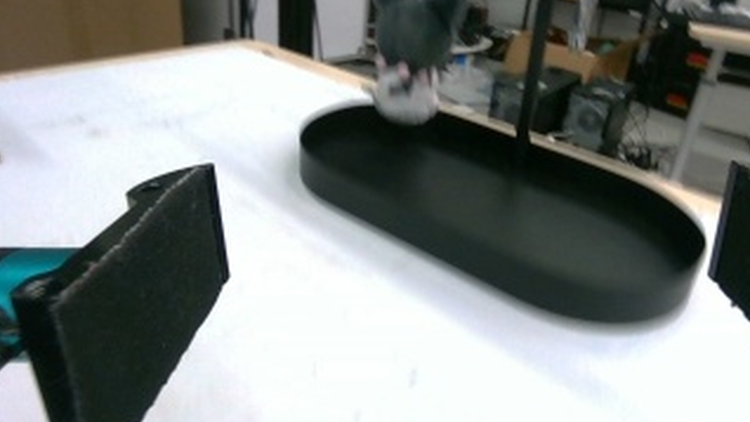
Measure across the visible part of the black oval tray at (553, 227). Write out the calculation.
Physical size ≈ 28.4 cm
Opposite edges: (300, 136), (689, 282)
Size in pixels = √((689 - 300)² + (282 - 136)²) = 415 px
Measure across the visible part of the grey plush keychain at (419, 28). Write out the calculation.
Physical size ≈ 6.4 cm
Opposite edges: (376, 32), (458, 26)
Size in pixels = √((458 - 376)² + (32 - 26)²) = 82 px
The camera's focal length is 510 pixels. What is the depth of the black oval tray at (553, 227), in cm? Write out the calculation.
Distance = focal length · physical size / size in pixels = 510 · 28.4 / 415 = 34.9 cm
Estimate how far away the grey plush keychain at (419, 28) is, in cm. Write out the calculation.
Distance = focal length · physical size / size in pixels = 510 · 6.4 / 82 = 39.8 cm
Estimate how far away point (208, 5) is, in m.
2.20
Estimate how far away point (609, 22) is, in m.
2.94
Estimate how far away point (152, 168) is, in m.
0.38
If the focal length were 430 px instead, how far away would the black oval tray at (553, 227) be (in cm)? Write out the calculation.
Distance = focal length · physical size / size in pixels = 430 · 28.4 / 415 = 29.4 cm
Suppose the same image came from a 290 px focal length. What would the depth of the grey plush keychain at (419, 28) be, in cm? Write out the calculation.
Distance = focal length · physical size / size in pixels = 290 · 6.4 / 82 = 22.6 cm
